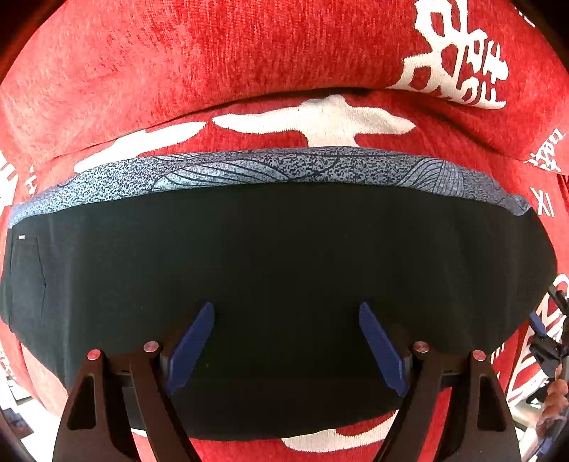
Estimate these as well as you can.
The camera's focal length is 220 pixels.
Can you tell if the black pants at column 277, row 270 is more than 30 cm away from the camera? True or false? false
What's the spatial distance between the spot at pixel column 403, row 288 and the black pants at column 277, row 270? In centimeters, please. 8.5 cm
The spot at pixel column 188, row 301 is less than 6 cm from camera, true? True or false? false
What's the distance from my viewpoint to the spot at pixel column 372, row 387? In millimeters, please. 107 mm
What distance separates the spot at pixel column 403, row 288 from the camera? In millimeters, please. 130 mm
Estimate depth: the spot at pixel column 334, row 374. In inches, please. 4.4 in
